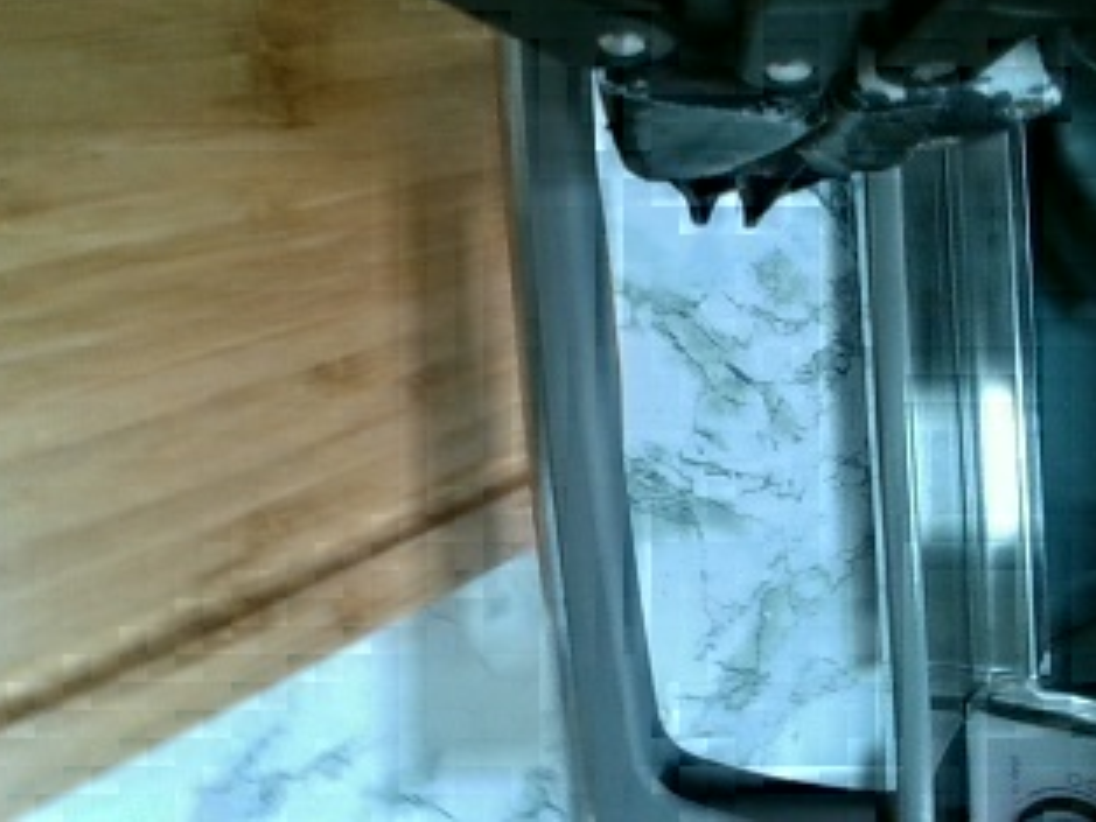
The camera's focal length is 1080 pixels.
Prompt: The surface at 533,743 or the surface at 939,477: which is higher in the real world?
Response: The surface at 939,477.

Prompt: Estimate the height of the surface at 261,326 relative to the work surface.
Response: 2.1 centimetres.

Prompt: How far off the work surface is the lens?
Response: 20.6 centimetres.

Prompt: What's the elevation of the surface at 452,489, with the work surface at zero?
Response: 2.0 centimetres.

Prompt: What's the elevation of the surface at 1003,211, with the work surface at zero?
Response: 4.8 centimetres.

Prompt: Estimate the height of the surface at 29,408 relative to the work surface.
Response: 2.1 centimetres.

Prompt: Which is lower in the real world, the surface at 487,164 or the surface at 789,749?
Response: The surface at 789,749.

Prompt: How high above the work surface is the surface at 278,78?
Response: 2.1 centimetres.

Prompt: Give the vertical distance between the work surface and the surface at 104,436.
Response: 2.1 centimetres.

